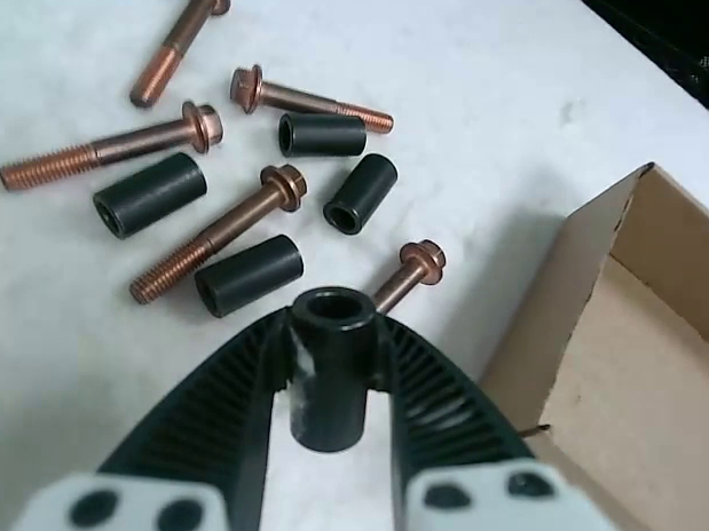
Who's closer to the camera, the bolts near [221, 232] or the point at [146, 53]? The bolts near [221, 232]
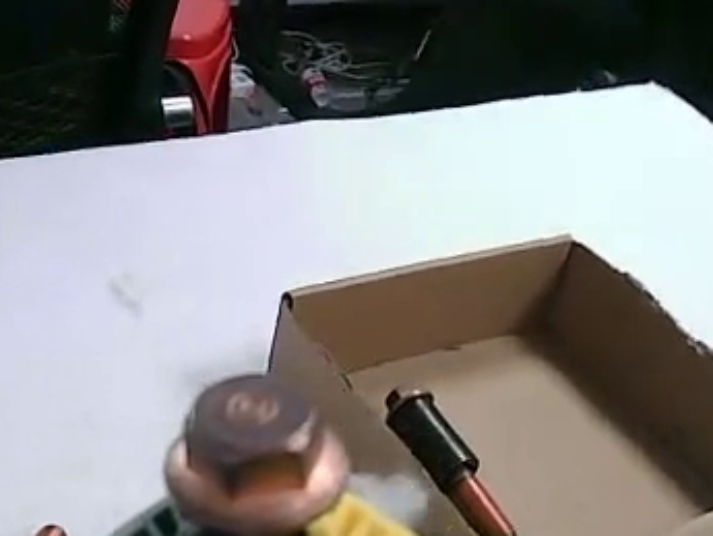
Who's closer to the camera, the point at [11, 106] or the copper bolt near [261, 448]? The copper bolt near [261, 448]
